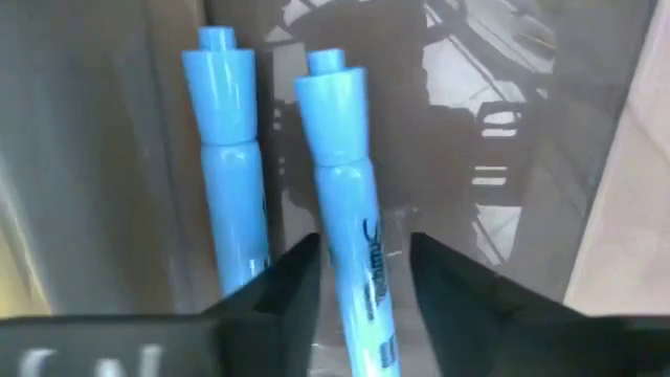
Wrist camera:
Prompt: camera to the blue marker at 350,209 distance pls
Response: 87 mm

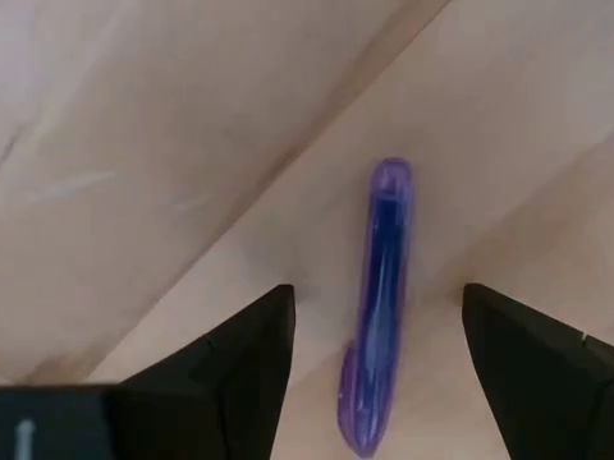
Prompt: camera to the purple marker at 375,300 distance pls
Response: 109 mm

